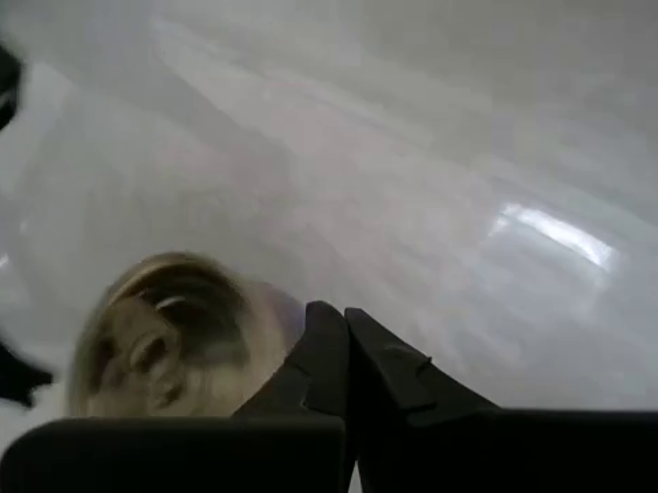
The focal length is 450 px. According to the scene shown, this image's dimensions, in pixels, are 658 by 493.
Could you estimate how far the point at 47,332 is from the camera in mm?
232

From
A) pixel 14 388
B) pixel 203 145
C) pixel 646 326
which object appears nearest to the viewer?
pixel 646 326

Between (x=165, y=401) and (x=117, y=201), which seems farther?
(x=117, y=201)

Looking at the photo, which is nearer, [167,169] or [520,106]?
[520,106]

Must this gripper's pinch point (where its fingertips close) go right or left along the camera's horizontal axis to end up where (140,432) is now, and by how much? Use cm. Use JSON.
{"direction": "left", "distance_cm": 1.8}

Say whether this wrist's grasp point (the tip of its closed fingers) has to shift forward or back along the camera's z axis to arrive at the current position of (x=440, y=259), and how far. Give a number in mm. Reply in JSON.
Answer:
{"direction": "forward", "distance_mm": 47}

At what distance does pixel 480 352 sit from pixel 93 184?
0.719 feet

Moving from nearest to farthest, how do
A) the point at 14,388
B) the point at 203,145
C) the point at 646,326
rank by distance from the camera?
the point at 646,326, the point at 14,388, the point at 203,145

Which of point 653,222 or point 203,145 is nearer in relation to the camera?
point 653,222

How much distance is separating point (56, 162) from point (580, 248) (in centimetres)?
28.0

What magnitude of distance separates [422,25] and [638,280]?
0.122 m

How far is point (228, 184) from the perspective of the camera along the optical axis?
203 mm

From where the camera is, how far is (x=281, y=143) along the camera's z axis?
0.644 feet

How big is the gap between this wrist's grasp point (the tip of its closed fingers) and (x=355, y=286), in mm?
58

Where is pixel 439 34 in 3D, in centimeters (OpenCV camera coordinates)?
(4.4, -8.4, 17.7)

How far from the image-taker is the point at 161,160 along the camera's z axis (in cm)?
22.5

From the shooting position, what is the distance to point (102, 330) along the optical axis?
0.151 metres

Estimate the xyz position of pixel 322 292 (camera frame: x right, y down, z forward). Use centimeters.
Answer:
(-0.3, 1.8, 17.2)

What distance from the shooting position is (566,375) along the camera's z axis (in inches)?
5.31

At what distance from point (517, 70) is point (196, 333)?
148 mm

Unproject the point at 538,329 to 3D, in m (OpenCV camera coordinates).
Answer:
(0.065, 0.026, 0.140)

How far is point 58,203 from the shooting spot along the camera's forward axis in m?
0.252

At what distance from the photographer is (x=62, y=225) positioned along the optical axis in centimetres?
24.6

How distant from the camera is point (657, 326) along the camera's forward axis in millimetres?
129

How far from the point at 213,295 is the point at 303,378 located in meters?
0.093

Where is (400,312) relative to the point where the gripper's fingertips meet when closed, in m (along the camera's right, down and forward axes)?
(0.022, 0.005, 0.049)

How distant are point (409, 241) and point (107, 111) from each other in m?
0.200
